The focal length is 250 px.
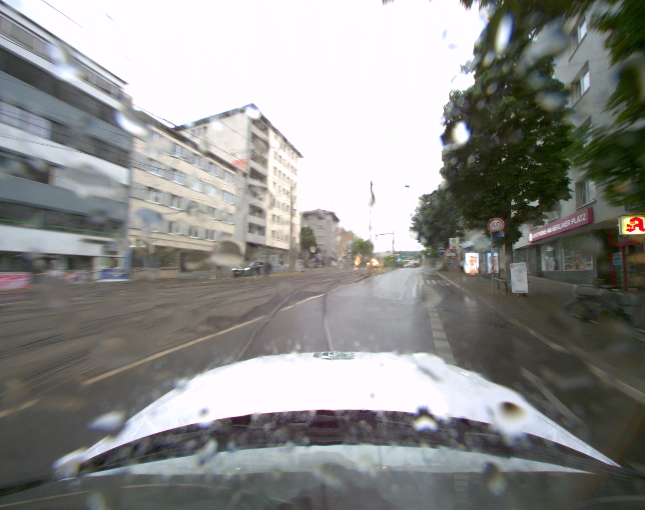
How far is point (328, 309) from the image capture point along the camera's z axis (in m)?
7.58

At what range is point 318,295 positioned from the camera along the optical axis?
10.6 meters

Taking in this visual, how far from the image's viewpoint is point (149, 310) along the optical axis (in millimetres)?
7763

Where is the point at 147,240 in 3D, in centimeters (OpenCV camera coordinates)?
(-1643, -129, 2426)

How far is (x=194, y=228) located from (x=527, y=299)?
30.3 meters

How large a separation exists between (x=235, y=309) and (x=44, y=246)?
19.3m

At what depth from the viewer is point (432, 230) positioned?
1290 inches

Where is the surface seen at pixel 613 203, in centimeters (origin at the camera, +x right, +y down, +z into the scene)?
(493, -86, 412)

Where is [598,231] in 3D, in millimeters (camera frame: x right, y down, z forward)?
(14119, -1202, 12411)

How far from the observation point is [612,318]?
4.50 m

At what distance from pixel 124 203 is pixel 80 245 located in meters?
4.80

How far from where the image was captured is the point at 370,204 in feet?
88.4

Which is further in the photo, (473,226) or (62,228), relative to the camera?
(62,228)

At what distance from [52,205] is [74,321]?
17914mm

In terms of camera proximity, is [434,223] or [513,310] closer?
[513,310]

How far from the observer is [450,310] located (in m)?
7.65

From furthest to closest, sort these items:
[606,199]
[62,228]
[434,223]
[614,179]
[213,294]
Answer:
[434,223], [62,228], [213,294], [606,199], [614,179]

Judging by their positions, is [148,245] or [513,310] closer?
[513,310]

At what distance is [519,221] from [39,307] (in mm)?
19600

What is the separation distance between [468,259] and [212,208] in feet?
94.7

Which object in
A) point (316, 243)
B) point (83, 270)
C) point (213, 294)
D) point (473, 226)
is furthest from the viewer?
point (316, 243)

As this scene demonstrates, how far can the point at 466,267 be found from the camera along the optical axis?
20747 millimetres

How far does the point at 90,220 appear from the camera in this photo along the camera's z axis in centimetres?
2023
